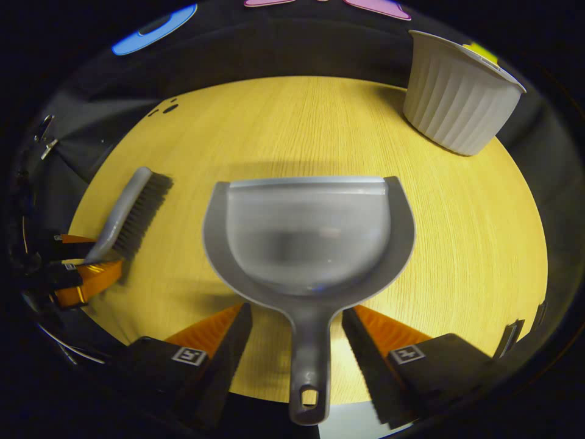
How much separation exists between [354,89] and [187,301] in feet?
1.875

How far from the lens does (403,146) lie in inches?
10.30

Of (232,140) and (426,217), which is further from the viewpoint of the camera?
(232,140)

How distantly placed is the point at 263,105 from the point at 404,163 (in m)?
0.301

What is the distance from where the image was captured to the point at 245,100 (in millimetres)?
364

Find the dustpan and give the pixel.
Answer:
[308, 238]

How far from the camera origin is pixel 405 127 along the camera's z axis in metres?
0.284

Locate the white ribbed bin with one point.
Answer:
(460, 97)

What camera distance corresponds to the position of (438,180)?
0.229 metres

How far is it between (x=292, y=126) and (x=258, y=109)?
0.111 metres

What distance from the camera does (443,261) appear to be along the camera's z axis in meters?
0.179

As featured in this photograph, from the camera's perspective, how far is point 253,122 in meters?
0.314

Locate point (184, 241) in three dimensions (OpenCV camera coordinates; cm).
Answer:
(-13.5, 3.1, 21.8)

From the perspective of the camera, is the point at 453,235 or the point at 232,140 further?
the point at 232,140

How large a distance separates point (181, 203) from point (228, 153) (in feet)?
0.369

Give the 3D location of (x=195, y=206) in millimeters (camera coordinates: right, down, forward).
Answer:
(-130, -21, 240)

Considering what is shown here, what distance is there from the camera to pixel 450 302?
15.5 cm

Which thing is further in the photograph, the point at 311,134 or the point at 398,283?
the point at 311,134

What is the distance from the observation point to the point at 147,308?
180 millimetres
